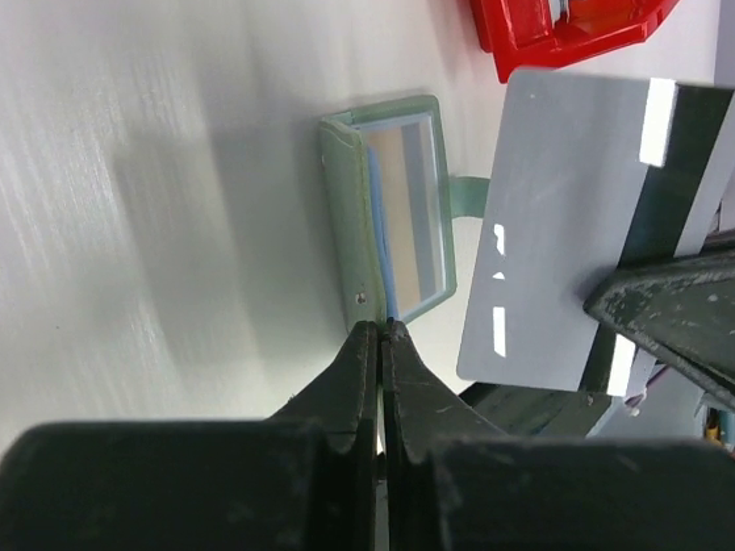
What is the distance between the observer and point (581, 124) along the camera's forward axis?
111 mm

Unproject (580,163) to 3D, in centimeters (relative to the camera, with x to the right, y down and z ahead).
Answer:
(4.9, -2.6, 11.6)

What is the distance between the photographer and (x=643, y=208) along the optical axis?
4.70 inches

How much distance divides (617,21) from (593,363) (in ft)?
0.587

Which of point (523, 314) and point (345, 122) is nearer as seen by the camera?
point (523, 314)

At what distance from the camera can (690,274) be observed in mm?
121

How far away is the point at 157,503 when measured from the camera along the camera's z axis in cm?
3.2

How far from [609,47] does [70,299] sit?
0.242m

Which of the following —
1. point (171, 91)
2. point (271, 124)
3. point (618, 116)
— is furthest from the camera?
point (271, 124)

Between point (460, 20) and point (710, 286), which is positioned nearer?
point (710, 286)

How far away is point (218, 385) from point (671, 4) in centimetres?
27.2

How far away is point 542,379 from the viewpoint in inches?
5.73

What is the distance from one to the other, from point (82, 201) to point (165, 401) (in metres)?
0.071

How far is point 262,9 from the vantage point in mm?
178

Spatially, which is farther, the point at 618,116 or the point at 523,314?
the point at 523,314

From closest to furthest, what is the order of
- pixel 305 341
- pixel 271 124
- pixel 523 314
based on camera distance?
pixel 523 314, pixel 271 124, pixel 305 341

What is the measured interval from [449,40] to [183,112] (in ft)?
0.477

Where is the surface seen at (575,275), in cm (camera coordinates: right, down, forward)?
(5.3, 0.0, 12.9)

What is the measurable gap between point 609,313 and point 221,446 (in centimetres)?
11.7

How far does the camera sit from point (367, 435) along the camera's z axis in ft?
0.235

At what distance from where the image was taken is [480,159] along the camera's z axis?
282 millimetres

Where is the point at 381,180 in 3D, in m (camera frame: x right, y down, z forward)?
(0.006, -0.042, 0.227)

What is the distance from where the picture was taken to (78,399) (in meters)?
0.156
